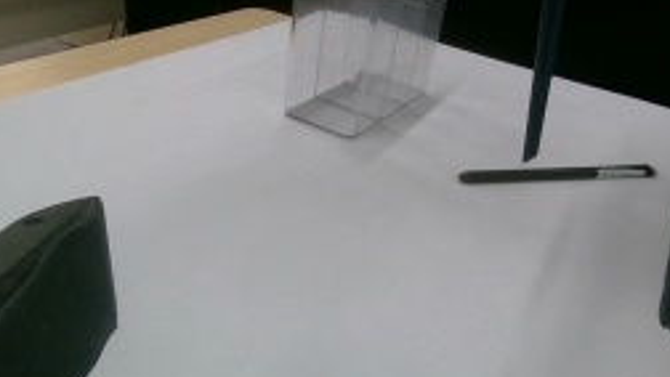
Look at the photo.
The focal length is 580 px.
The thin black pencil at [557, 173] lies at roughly 38 cm from the camera.
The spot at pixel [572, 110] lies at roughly 49 cm from the camera.
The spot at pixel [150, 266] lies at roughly 26 cm from the camera.
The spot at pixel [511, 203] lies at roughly 35 cm from the camera.
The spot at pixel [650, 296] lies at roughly 29 cm from the camera.
